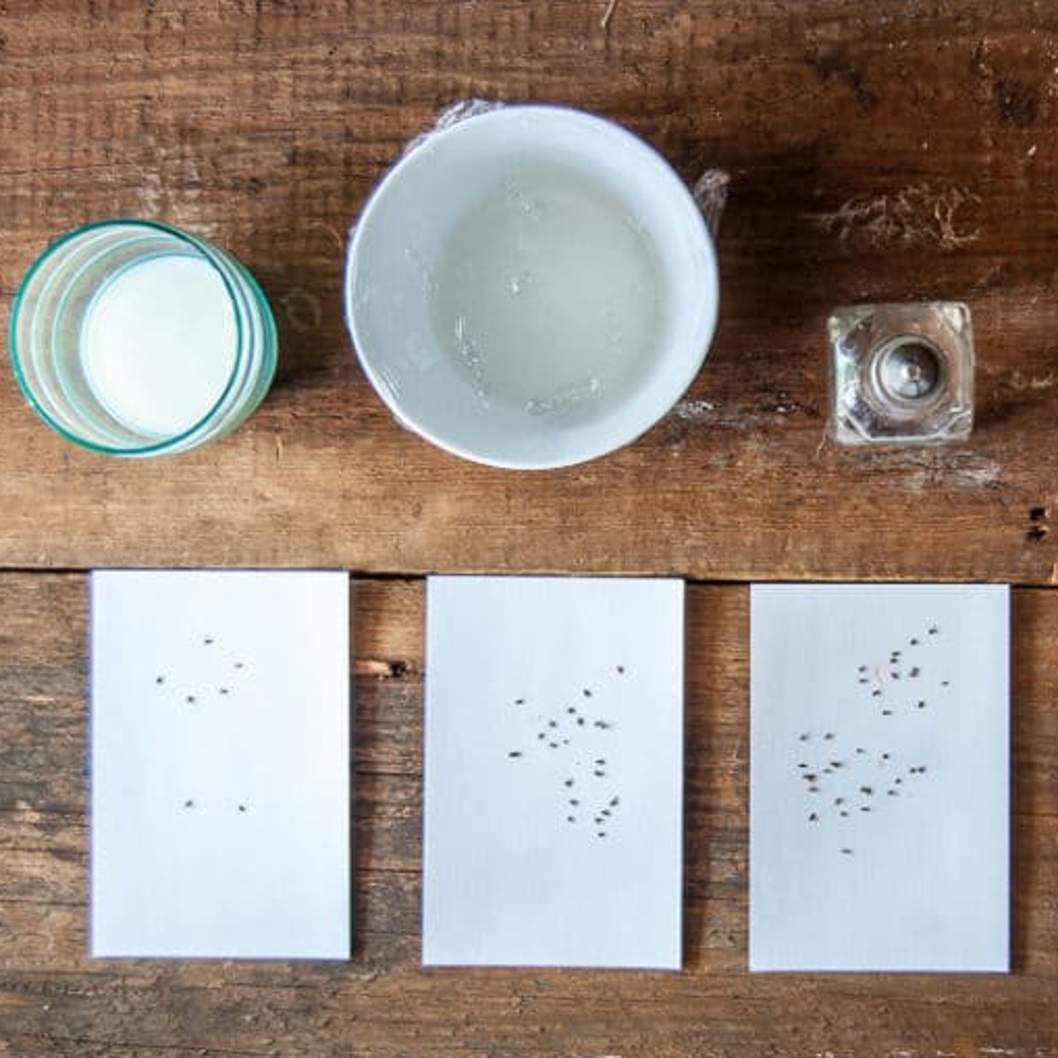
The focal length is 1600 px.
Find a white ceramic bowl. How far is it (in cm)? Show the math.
Pixel: (437, 285)
Endpoints: (346, 289), (716, 285)
Apparent span = √((716 - 346)² + (289 - 285)²) = 370 px
Actual span ≈ 12.7 cm
Distance = focal length × actual span / apparent span = 1600 × 12.7 / 370 = 54.9 cm
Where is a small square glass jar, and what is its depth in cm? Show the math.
Pixel: (901, 373)
Endpoints: (832, 431), (969, 314)
Apparent span = √((969 - 832)² + (431 - 314)²) = 180 px
Actual span ≈ 6.5 cm
Distance = focal length × actual span / apparent span = 1600 × 6.5 / 180 = 57.8 cm
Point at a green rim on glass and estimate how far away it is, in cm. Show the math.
Pixel: (69, 314)
Endpoints: (11, 314), (275, 364)
Apparent span = √((275 - 11)² + (364 - 314)²) = 269 px
Actual span ≈ 9.6 cm
Distance = focal length × actual span / apparent span = 1600 × 9.6 / 269 = 57.1 cm
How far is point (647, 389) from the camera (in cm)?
54.6
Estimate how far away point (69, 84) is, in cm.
59.6
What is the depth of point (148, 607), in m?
0.604
